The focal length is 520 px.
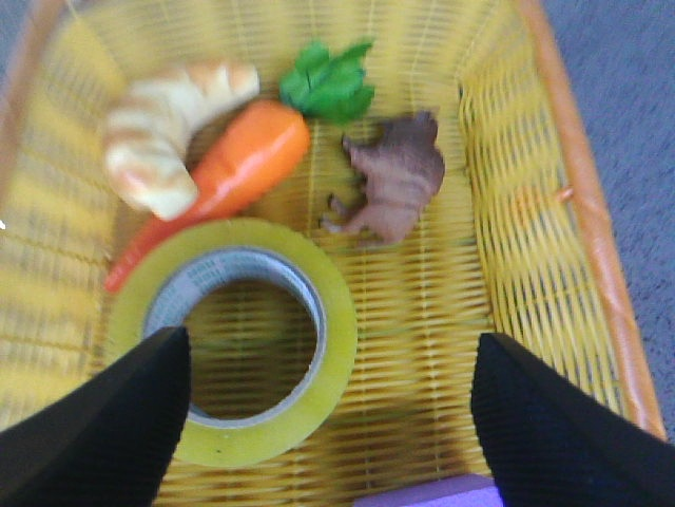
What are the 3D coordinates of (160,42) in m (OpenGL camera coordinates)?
(-0.104, 0.120, -0.316)

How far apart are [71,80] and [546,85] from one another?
0.848 feet

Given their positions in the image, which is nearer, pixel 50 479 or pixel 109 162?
pixel 50 479

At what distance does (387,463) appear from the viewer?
259 mm

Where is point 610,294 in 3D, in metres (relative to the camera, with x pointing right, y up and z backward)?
(0.123, -0.024, -0.234)

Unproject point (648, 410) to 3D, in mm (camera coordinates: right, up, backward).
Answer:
(128, -69, -214)

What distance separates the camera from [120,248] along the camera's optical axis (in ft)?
0.96

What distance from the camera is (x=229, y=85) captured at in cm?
30.1

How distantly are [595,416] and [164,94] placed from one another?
267mm

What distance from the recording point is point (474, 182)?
1.035 feet

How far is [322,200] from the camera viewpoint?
0.31 meters

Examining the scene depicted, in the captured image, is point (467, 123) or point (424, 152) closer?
point (424, 152)

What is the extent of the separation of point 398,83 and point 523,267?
14.4 centimetres

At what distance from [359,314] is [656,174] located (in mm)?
216

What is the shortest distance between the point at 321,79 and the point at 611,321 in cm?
19.5

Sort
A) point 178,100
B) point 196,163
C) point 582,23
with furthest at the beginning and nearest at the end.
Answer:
1. point 582,23
2. point 196,163
3. point 178,100

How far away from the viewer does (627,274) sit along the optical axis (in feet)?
1.02

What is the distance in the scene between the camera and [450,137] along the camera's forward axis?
32.9 centimetres

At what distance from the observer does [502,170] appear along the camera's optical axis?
29.8cm

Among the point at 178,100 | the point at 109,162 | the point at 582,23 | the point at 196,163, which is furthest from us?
the point at 582,23

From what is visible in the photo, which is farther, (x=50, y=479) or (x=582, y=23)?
(x=582, y=23)

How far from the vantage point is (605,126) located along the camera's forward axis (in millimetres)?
347

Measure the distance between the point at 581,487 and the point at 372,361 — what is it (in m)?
0.21
